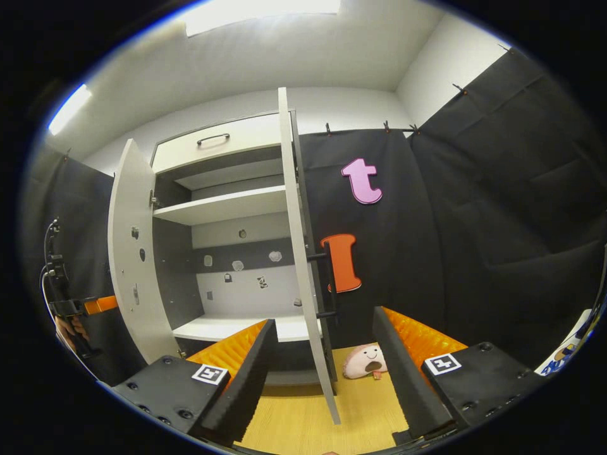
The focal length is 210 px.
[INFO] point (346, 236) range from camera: 38.4 inches
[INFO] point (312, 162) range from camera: 42.0 inches
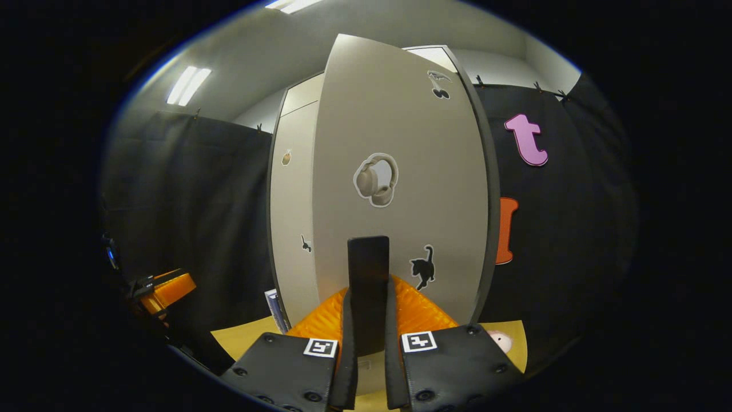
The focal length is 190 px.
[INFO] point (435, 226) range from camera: 7.2 inches
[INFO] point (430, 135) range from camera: 7.3 inches
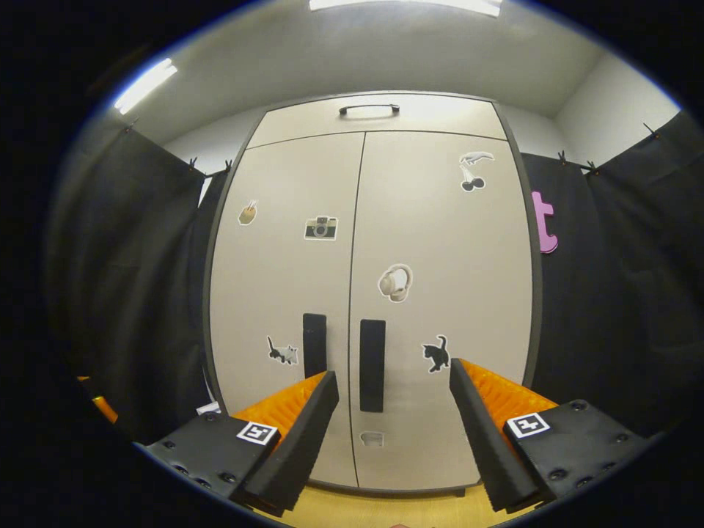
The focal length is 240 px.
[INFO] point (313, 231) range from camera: 13.2 inches
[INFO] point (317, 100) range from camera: 16.3 inches
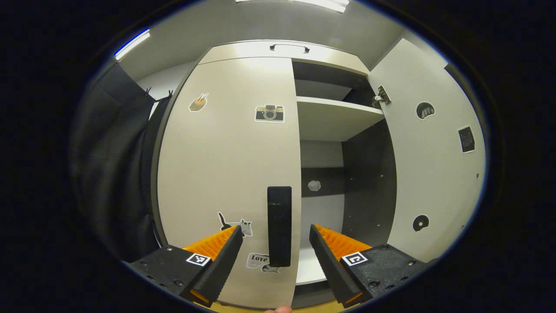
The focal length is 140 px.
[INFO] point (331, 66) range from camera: 11.2 inches
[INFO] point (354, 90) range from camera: 14.8 inches
